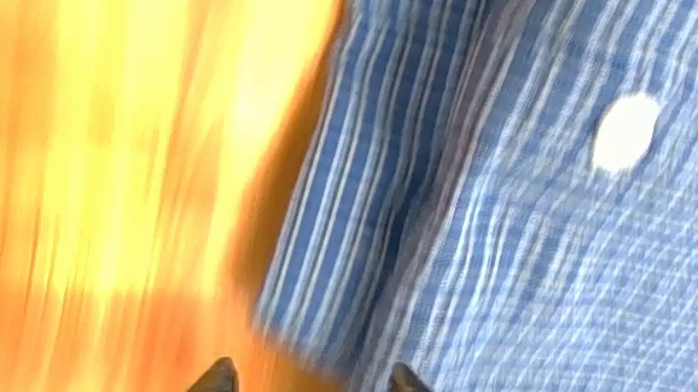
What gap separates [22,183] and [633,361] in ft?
0.558

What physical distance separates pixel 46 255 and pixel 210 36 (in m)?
0.064

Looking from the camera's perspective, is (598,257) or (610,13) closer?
(610,13)

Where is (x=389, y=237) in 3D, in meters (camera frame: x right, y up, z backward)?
(0.010, -0.011, -0.200)

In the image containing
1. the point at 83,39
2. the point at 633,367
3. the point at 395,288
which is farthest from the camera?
the point at 633,367

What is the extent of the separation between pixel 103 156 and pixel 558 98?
106mm

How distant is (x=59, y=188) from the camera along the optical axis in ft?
0.590

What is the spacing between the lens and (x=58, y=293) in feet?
0.615

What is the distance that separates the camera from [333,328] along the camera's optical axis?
20.5cm

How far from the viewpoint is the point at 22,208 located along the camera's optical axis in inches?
7.01

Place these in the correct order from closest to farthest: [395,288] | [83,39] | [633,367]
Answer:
[83,39]
[395,288]
[633,367]

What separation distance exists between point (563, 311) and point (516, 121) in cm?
5.6

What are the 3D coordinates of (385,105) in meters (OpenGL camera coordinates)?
(0.009, 0.021, -0.194)

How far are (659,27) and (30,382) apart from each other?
0.174 m

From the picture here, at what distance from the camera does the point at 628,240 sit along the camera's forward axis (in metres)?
0.207

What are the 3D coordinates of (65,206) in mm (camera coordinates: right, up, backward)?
(-67, -3, -182)

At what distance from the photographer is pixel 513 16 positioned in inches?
7.30

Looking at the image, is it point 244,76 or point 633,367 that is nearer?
point 244,76

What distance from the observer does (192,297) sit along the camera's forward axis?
20.1cm

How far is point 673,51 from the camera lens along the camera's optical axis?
190 mm

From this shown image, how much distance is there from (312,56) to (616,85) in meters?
0.072

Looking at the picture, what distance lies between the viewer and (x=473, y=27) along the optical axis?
0.192 m
